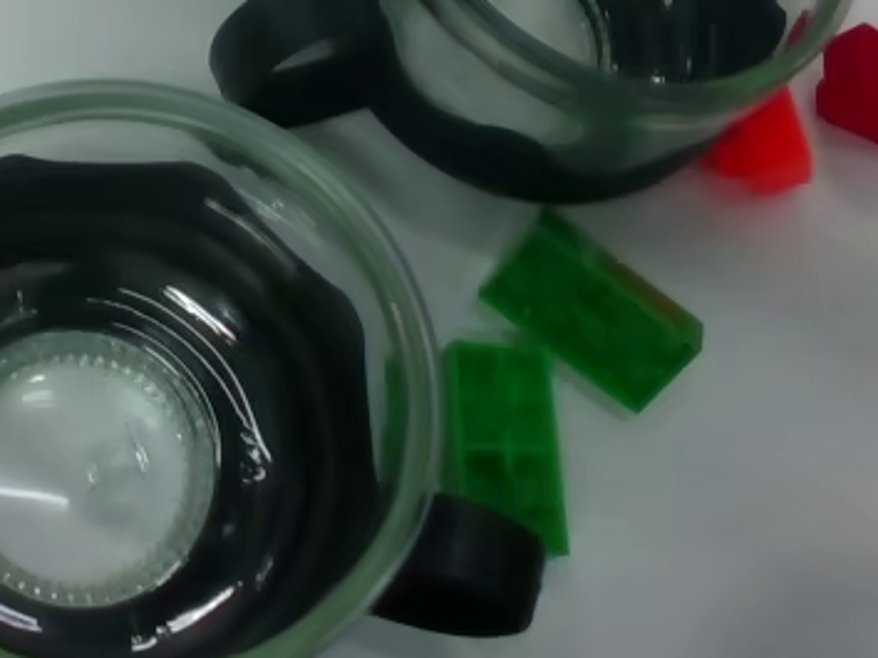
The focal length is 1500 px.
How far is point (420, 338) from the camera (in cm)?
18.5
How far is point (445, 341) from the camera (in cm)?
23.6
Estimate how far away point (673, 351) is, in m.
0.24
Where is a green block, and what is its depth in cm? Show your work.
Position in the image: (576, 299)
Edges: (515, 254), (675, 375)
Size in the image = √((675 − 515)² + (375 − 254)²) = 201 px
Actual size ≈ 3.1 cm
Depth = focal length × actual size ÷ size in the image = 1500 × 3.1 ÷ 201 = 23.1 cm
